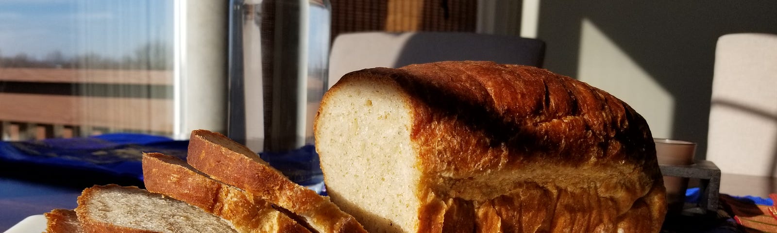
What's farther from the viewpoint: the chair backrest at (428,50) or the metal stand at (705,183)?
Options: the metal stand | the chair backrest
the chair backrest
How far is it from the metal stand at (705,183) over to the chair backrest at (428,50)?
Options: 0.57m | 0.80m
0.80m
